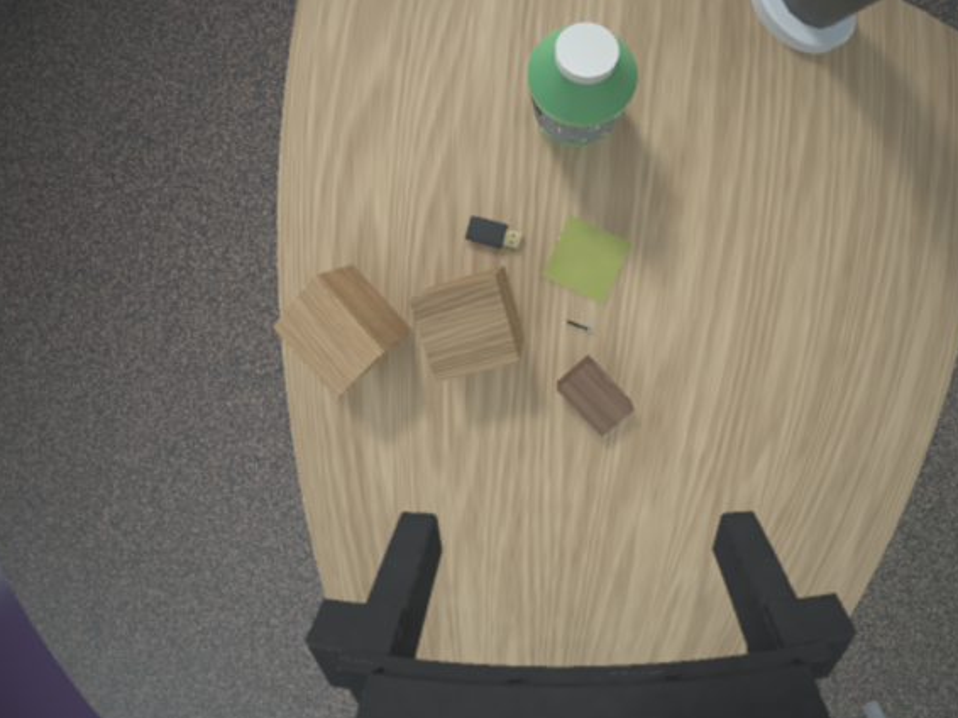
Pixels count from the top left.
**Question:** Would you say the end effector should go up or down, in its camera view, to point directly at the block @ (469, 324)?
**Answer:** up

**Question:** Would you say the end effector should go up or down, in its camera view, to point directly at the block @ (341, 327)?
**Answer:** up

**Question:** Would you say the end effector should go up or down, in its camera view, to point directly at the spot at pixel (476, 561)?
**Answer:** down

**Question:** Would you say the end effector should go up or down, in its camera view, to point directly at the bottle?
**Answer:** up

**Question:** Would you say the end effector should go up or down, in its camera view, to point directly at the tile @ (586, 259)?
**Answer:** up

**Question:** Would you say the end effector should go up or down, in its camera view, to point directly at the spot at pixel (415, 97)?
**Answer:** up

